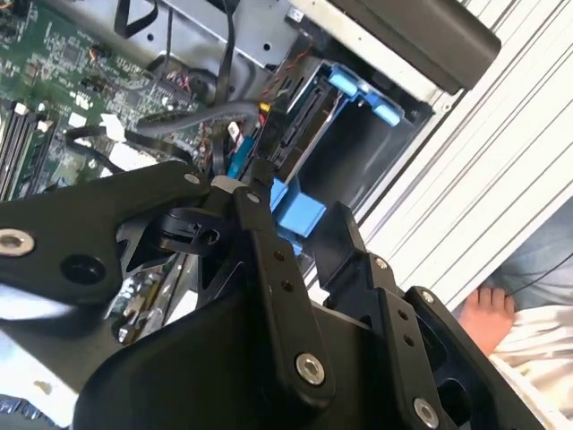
quick check: the spot at 180,280 or the spot at 431,176 closer to cam?
Answer:
spot at 180,280
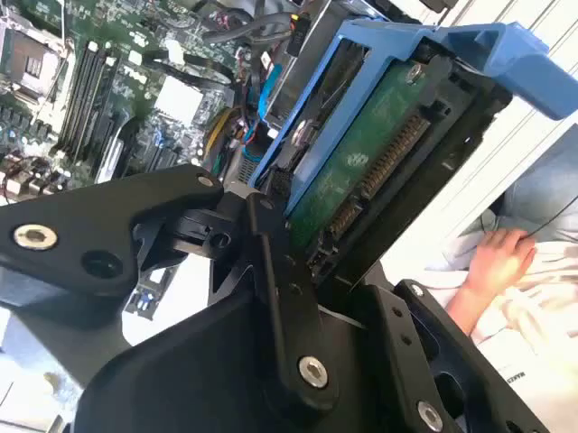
quick check: the spot at 449,86 or the spot at 225,205 closer to cam?
Answer:
spot at 449,86
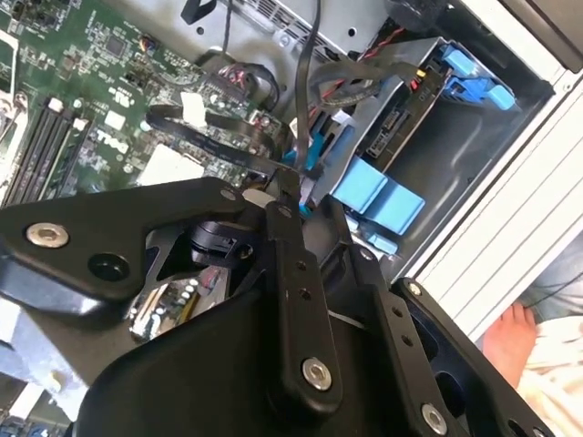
quick check: the spot at 136,251 or the spot at 425,162 closer to cam?
Answer:
spot at 136,251
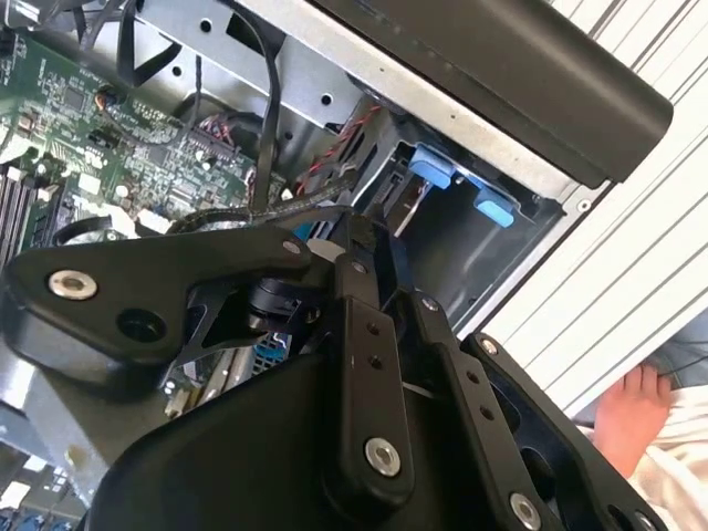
quick check: the spot at 566,166 or the spot at 306,168 closer to cam?
Answer:
spot at 566,166
